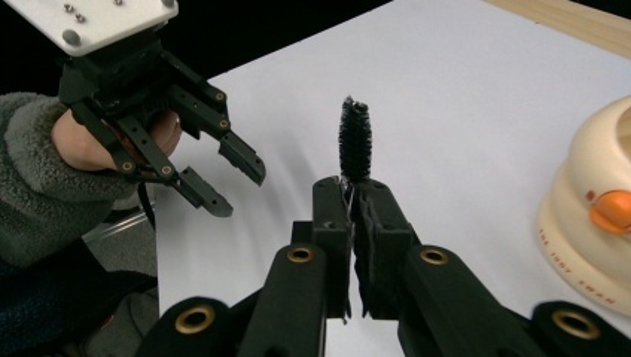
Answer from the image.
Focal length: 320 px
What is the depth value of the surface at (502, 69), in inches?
about 13.9in
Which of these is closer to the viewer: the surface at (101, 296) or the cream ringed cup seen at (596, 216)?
the cream ringed cup seen at (596, 216)
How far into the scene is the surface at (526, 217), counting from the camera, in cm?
about 24.3cm
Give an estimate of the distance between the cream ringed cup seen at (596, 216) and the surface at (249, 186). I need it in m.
about 0.276m
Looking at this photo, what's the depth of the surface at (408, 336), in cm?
about 6.7cm
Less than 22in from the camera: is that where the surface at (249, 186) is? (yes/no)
yes
